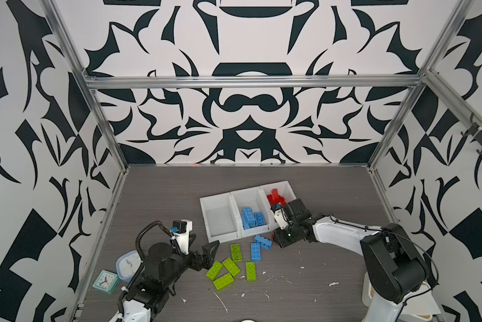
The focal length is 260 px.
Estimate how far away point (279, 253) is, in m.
0.949
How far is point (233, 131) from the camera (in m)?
1.156
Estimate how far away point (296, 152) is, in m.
1.239
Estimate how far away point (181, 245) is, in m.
0.728
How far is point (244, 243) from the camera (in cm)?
97.3
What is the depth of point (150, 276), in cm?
63.0
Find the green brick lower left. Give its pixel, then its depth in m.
(223, 282), 0.873 m
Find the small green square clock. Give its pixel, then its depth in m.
(106, 281), 0.871 m
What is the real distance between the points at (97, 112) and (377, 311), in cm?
112.7
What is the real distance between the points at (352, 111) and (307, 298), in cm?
75.3
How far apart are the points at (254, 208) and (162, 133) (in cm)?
51.8
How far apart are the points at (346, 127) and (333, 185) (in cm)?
26.5
